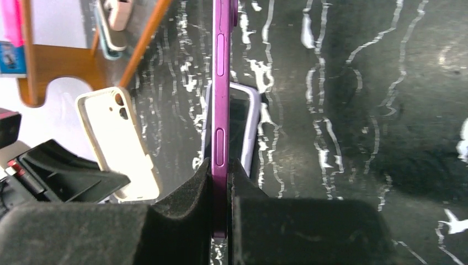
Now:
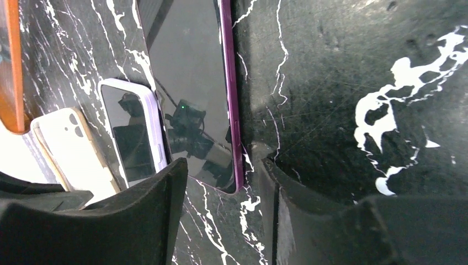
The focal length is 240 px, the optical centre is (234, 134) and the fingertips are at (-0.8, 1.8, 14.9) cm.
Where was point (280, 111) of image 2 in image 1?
[385, 120]
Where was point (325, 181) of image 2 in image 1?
[417, 187]
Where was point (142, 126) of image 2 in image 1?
[240, 121]
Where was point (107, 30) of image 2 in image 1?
[233, 42]
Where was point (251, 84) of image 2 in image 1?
[361, 96]
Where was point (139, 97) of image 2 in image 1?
[249, 95]
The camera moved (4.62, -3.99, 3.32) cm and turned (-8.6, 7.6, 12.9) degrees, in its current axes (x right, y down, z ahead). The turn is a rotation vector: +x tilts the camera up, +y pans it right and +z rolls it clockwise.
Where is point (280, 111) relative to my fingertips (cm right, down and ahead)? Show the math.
In image 1: (385, 120)
Lens distortion: small
Without the rotation = (385, 120) rotated by (8.6, -7.6, -12.9) degrees = (337, 57)
Parallax in x = 337 - 280 = 57 px
Pixels from centre = 337 - 234 = 103 px
Depth = (focal length * move right - pixels from centre * move ahead) / parallax = (240 * 4.62 - 103 * 3.32) / 57 = (1108.8 - 341.96) / 57 = 766.84 / 57 = 13.5 cm
Right of the camera = (x - centre x) * depth / focal length = (280 - 234) * 13.5 / 240 = 2.6 cm
Down from the camera = (y - centre y) * depth / focal length = (111 - 134) * 13.5 / 240 = -1.3 cm
Offset = (right, down, depth) - fingertips = (2.6, -1.3, 13.5) - (-0.8, 1.8, 14.9) = (3.4, -3.1, -1.4) cm
Between the fingers? no
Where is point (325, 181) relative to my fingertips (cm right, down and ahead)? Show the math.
In image 1: (417, 187)
Lens distortion: small
Without the rotation = (417, 187) rotated by (8.6, -7.6, -12.9) degrees = (372, 113)
Parallax in y = 113 - 181 = -68 px
Pixels from centre = 113 - 134 = -21 px
Depth = (focal length * move down - pixels from centre * move ahead) / parallax = (240 * (-3.99) - (-21) * 3.32) / (-68) = (-957.6 - (-69.72)) / (-68) = -887.88 / (-68) = 13.1 cm
Right of the camera = (x - centre x) * depth / focal length = (325 - 234) * 13.1 / 240 = 5.0 cm
Down from the camera = (y - centre y) * depth / focal length = (181 - 134) * 13.1 / 240 = 2.6 cm
Offset = (right, down, depth) - fingertips = (5.0, 2.6, 13.1) - (-0.8, 1.8, 14.9) = (5.8, 0.8, -1.8) cm
Between the fingers? no
